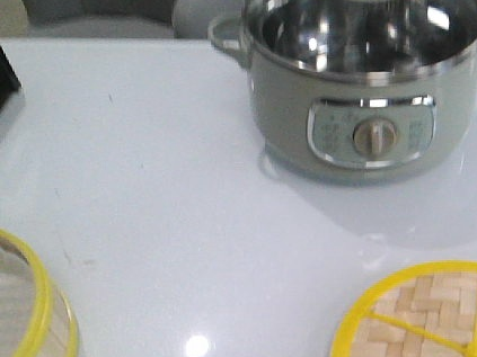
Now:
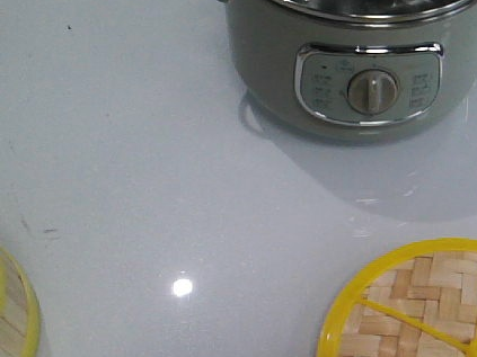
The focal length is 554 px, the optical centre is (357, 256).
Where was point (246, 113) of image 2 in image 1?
[264, 162]
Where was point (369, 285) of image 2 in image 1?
[376, 301]
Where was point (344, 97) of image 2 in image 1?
[350, 142]
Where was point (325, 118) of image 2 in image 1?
[334, 162]
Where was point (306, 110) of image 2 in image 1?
[317, 156]
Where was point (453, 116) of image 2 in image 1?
[449, 162]
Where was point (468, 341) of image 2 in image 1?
[466, 345]
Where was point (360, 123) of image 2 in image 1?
[365, 164]
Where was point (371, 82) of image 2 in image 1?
[373, 129]
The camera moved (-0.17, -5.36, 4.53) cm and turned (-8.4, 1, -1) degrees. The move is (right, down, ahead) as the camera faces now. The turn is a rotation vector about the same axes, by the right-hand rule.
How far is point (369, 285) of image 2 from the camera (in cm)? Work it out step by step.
Match in image 1: (376, 301)
Lens distortion: small
Corrected for the turn = (376, 301) rotated by (8.4, -1, 1) degrees = (366, 220)
Parallax in y = 220 − 285 = -65 px
Pixels from centre = 220 − 256 = -36 px
Depth = (focal length × move down − pixels from centre × move ahead) ÷ parallax = (554 × (-5.36) − (-36) × 4.53) ÷ (-65) = (-2969.44 − (-163.08)) ÷ (-65) = -2806.36 ÷ (-65) = 43.2 cm
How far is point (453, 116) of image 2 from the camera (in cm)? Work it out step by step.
Match in image 1: (449, 162)
Lens distortion: small
Corrected for the turn = (449, 162) rotated by (8.4, -1, 1) degrees = (445, 78)
Parallax in y = 78 − 116 = -38 px
Pixels from centre = 78 − 256 = -178 px
Depth = (focal length × move down − pixels from centre × move ahead) ÷ parallax = (554 × (-5.36) − (-178) × 4.53) ÷ (-38) = (-2969.44 − (-806.34)) ÷ (-38) = -2163.1 ÷ (-38) = 56.9 cm
